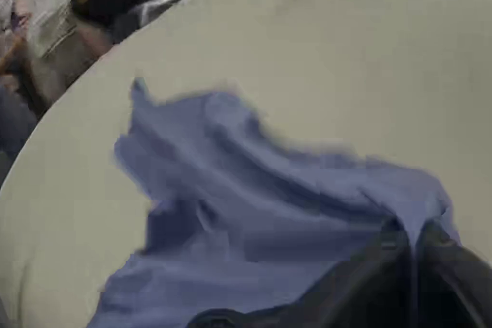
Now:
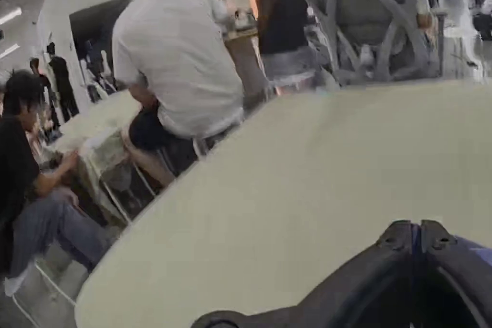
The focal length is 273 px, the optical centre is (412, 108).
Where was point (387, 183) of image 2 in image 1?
[364, 82]
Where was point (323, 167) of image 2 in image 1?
[278, 45]
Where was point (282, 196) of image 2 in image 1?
[212, 77]
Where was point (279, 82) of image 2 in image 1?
out of view
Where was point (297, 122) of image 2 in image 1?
out of view
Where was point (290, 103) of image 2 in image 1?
out of view
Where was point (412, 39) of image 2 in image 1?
out of view
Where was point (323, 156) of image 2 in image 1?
[281, 32]
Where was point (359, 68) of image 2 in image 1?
out of view
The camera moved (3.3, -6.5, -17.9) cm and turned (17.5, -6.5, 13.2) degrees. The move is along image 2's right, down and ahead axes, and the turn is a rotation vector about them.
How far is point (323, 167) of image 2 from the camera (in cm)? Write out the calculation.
Match in image 1: (278, 45)
Lens distortion: too large to triangulate
Depth by eye ≈ 61.4 cm
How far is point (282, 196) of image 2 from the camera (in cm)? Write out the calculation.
Match in image 1: (212, 77)
Lens distortion: too large to triangulate
Depth by eye ≈ 52.7 cm
